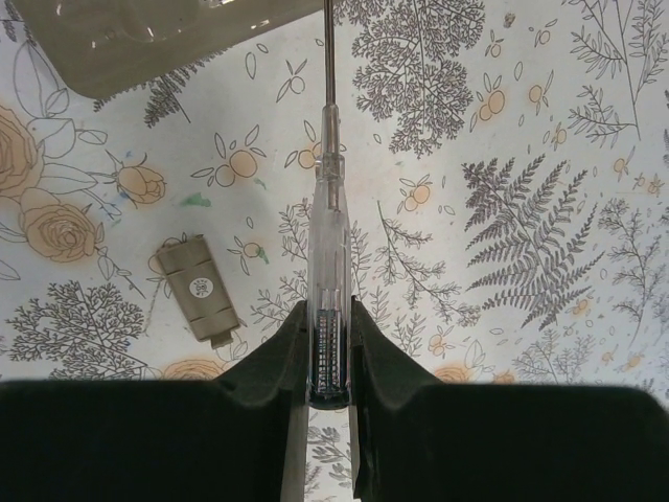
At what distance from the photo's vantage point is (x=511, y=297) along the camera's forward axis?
0.908ft

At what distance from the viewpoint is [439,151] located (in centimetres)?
21.2

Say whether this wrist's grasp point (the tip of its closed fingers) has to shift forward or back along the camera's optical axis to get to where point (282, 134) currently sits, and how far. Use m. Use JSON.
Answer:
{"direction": "forward", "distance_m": 0.034}

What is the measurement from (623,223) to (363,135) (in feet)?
0.676

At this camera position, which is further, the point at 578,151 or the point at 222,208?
the point at 578,151

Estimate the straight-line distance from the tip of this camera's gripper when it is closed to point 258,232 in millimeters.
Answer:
70

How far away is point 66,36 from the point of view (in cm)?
14.4

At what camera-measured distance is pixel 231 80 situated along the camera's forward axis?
16.8cm

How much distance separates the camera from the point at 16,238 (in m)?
0.168

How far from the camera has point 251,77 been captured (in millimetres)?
170

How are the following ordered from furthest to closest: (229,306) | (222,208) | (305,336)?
(229,306)
(222,208)
(305,336)

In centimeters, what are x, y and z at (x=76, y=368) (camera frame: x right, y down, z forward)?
(-12.8, 5.6, 20.2)

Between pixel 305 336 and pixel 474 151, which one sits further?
pixel 474 151

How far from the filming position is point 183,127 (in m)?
0.170

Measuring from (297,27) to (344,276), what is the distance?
0.113 m

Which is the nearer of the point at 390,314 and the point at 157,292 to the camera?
the point at 157,292

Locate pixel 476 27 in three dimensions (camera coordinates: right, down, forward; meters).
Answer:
(0.066, -0.106, 0.189)

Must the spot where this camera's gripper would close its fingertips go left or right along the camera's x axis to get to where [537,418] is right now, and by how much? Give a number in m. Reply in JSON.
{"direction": "right", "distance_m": 0.018}

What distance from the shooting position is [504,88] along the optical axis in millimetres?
208

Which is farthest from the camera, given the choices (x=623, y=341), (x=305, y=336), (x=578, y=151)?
(x=623, y=341)

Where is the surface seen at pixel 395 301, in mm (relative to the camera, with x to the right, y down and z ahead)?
(36, 28, 247)

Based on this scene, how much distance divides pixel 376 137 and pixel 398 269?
0.253ft

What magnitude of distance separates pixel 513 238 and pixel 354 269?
0.346 feet

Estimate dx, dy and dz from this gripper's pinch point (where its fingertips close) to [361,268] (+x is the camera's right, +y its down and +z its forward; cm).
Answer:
(1.6, -1.2, 7.9)

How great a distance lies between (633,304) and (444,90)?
25.6cm

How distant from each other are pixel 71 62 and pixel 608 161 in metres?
0.285

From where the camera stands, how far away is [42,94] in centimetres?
15.0
